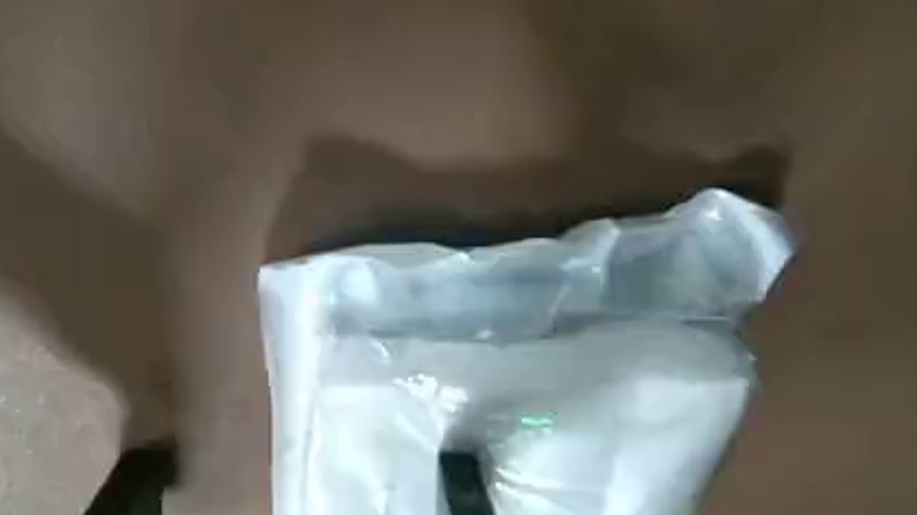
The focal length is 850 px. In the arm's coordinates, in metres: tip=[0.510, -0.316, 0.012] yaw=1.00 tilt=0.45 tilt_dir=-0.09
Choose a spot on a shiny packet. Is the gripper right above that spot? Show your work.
Shiny packet: at (566, 428)
Where the gripper would land: (303, 485)
Offset right in the picture ≈ 0.044 m
Offset up in the picture ≈ 0.017 m
Picture right, in the arm's axes = (cos(yaw), sin(yaw)) = (cos(1.00), sin(1.00)) = (0.540, 0.841)
Picture up, in the arm's axes = (-sin(yaw), cos(yaw)) = (-0.841, 0.540)
Move = offset right × picture right + offset up × picture up = 0.044 × (0.540, 0.841) + 0.017 × (-0.841, 0.540) = (0.009, 0.046) m
Goal = tip + move = (0.510, -0.316) + (0.009, 0.046) = (0.519, -0.270) m
Length of the move = √(0.009² + 0.046²) = 0.047 m
Lined up (within 0.02 m)? 0.047 ≥ 0.02, so no
